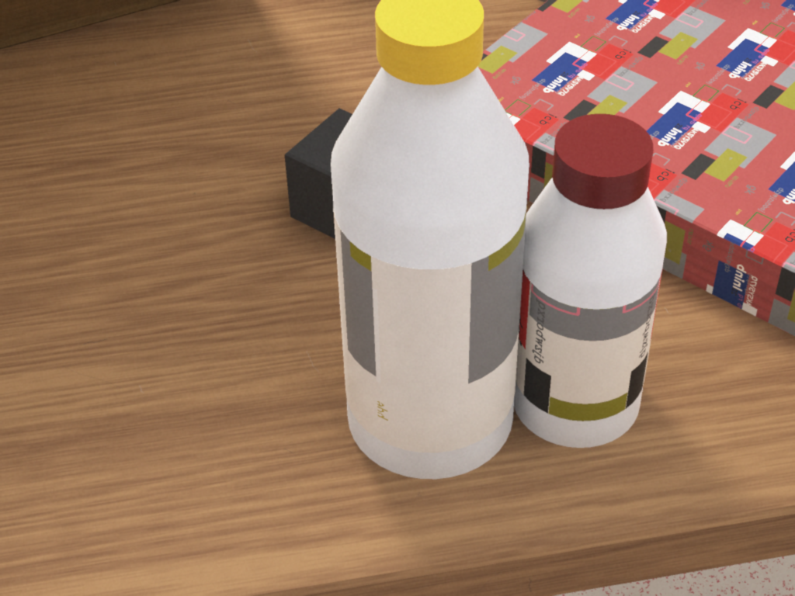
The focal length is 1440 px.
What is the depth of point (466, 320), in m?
0.45
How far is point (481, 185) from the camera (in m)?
0.41
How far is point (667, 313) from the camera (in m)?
0.55
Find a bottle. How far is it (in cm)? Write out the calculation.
Location: (429, 247)
Edges: (335, 239), (524, 239)
Apparent size = 524 − 335 = 189 px
Actual size ≈ 5.8 cm
Depth = focal length × actual size / apparent size = 1440 × 5.8 / 189 = 44.2 cm
